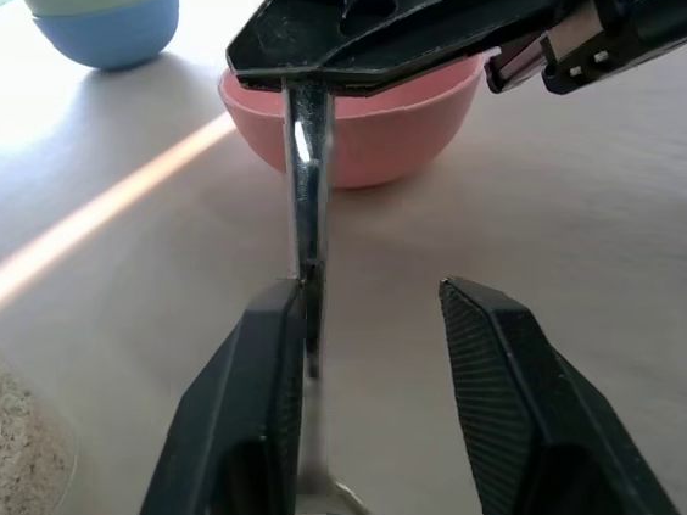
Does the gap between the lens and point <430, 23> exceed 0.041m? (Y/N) Y
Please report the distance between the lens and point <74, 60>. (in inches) Depth: 16.3in.
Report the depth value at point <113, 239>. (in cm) Roughly 24.6cm.
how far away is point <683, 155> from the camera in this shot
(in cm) Point <683, 155> sits about 24.6cm away.
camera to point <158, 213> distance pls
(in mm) I'd say 258mm.
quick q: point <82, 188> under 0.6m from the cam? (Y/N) Y
